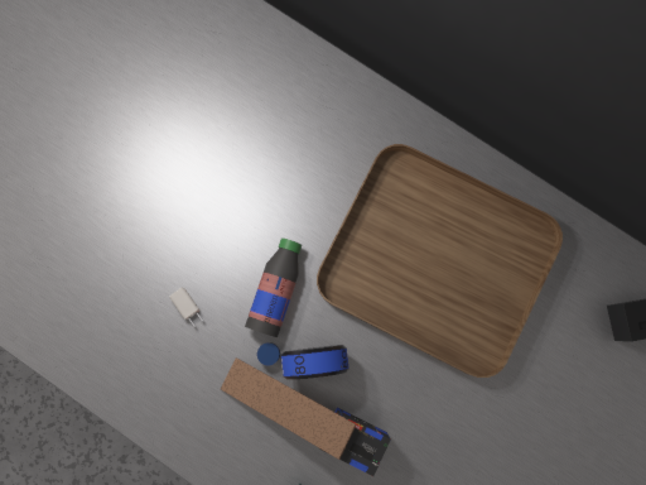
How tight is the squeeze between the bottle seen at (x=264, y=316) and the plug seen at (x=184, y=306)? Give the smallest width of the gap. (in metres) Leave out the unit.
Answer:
0.059
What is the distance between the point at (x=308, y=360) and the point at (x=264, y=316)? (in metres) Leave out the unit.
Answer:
0.089
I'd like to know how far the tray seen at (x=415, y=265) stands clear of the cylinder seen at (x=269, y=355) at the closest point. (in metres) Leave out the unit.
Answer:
0.089
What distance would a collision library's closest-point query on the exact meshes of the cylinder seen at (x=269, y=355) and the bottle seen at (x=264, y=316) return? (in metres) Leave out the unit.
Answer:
0.010
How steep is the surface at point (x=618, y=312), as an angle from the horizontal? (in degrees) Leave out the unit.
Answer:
89
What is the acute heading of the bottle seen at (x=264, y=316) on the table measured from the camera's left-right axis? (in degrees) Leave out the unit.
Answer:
72
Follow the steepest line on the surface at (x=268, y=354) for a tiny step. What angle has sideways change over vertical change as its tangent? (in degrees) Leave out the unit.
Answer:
90
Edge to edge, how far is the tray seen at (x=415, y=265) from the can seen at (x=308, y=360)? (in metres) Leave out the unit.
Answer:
0.041
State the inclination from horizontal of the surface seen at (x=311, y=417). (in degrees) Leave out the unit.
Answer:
22
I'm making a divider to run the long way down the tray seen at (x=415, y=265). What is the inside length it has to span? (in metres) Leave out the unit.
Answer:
0.270
